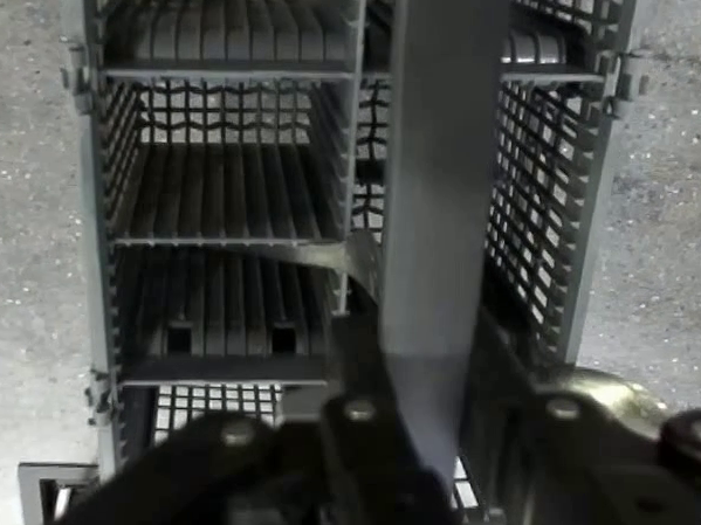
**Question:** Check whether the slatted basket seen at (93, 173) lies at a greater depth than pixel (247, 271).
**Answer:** No

